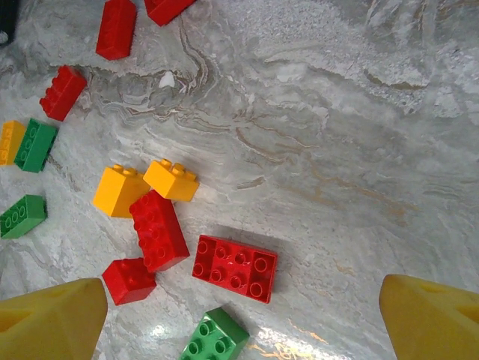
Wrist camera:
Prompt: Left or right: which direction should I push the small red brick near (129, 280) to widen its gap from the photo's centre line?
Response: left

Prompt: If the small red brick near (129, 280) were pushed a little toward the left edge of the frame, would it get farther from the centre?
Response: yes

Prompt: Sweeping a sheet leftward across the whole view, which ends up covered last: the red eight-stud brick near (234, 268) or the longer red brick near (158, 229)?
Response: the longer red brick

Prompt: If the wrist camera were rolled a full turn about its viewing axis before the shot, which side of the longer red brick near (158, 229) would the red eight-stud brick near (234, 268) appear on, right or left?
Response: right

